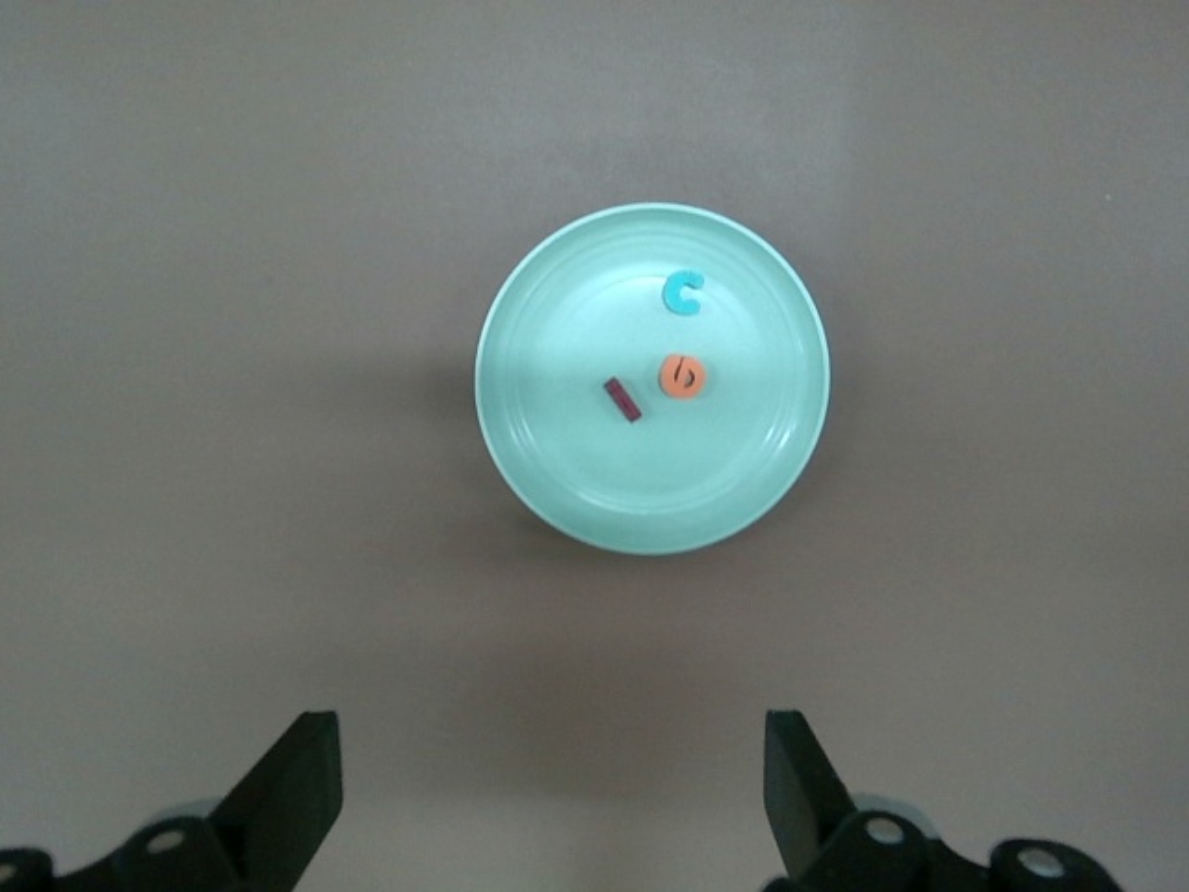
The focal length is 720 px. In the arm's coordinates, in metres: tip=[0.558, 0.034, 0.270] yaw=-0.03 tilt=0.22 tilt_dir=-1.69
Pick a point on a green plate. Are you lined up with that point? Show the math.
Green plate: at (556, 446)
Spot straight below the gripper: (590, 420)
Offset right in the image ≈ -0.021 m
Offset up in the image ≈ -0.015 m
Image right, in the arm's axes = (cos(yaw), sin(yaw)) = (cos(-0.03), sin(-0.03)) = (1.000, -0.030)
Image up, in the arm's axes = (-sin(yaw), cos(yaw)) = (0.030, 1.000)
Move = offset right × image right + offset up × image up = -0.021 × (1.000, -0.030) + (-0.015) × (0.030, 1.000) = (-0.021, -0.014) m
New position = tip + move = (0.558, 0.034) + (-0.021, -0.014) = (0.537, 0.020) m
Length of the move = √((-0.021)² + (-0.014)²) = 0.025 m
Lined up (within 0.02 m)? 0.025 ≥ 0.02, so no
